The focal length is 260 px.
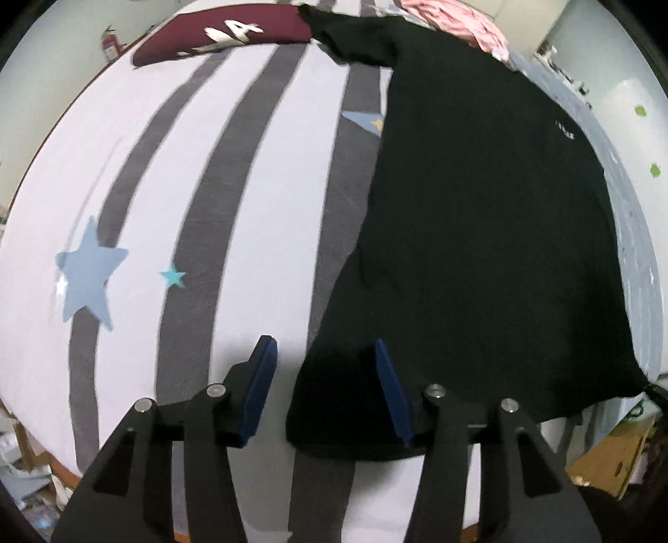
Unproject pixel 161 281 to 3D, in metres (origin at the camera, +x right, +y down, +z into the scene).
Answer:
(-0.091, 0.005, 0.121)

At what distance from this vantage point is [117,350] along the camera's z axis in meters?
0.105

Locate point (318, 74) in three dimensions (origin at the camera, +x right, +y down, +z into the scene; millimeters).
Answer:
(-8, -188, 191)

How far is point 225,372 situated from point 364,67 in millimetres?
301

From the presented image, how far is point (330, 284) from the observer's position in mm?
134

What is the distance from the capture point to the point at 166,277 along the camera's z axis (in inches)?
4.82

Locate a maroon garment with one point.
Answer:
(225, 31)

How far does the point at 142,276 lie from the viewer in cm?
12.0

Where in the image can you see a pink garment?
[454, 18]

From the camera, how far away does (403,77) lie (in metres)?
0.190

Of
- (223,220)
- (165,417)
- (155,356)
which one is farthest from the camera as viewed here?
(223,220)

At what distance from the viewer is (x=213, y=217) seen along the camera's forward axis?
13.6 cm

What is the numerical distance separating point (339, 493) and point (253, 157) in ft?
0.687

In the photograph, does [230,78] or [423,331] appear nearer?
[423,331]

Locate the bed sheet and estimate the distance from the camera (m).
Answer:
(175,166), 0.144 m

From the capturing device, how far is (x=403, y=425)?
0.068 meters

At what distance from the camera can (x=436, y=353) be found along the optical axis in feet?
0.411

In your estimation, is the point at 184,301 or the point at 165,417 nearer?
the point at 165,417

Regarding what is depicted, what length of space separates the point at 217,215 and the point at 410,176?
122 millimetres

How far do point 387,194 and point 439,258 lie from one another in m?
0.051
